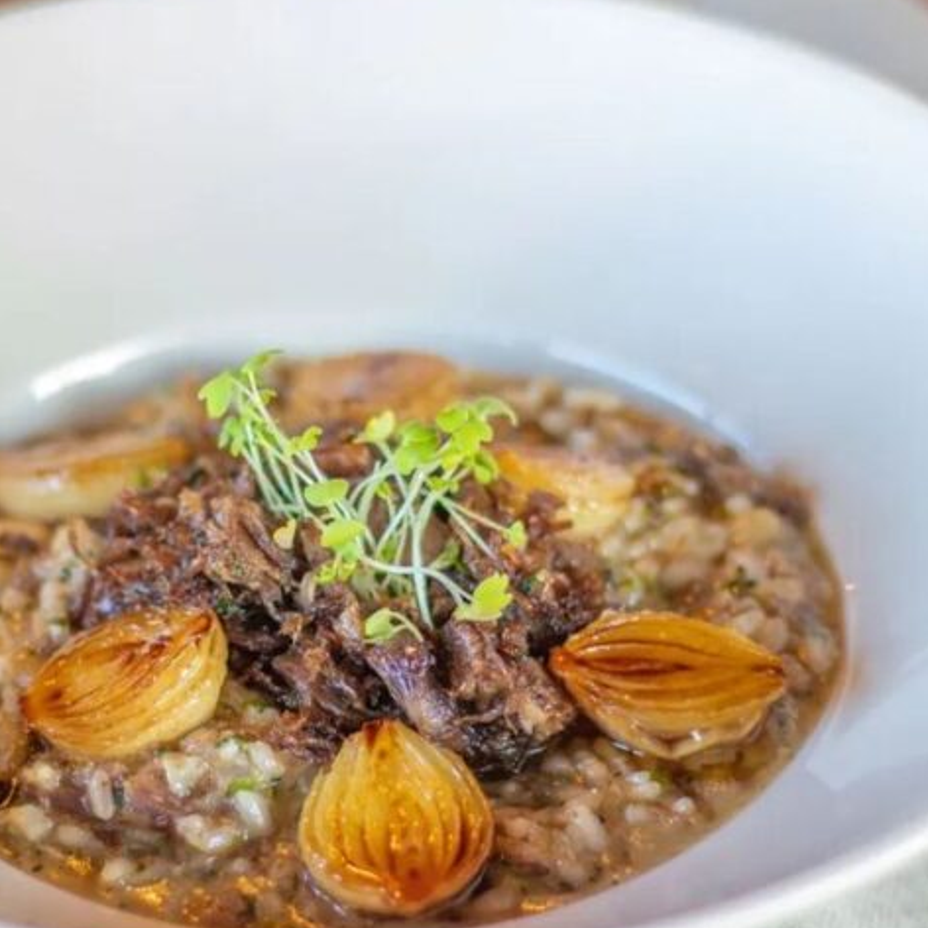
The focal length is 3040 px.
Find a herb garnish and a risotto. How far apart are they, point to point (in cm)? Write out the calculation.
Herb garnish: pixel (376, 498), depth: about 46.5 cm
Risotto: pixel (354, 643), depth: about 44.3 cm
Difference in the image plane: about 2.1 cm
Depth difference = 46.5 - 44.3 = 2.2 cm
Total distance = sqrt(difference in the image plane^2 + depth difference^2) = sqrt(2.1^2 + 2.2^2) = 3.0 cm
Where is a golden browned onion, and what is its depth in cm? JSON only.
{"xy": [669, 681], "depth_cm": 44.3}
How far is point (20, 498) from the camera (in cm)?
50.1
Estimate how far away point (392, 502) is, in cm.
45.7
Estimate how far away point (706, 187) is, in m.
0.535
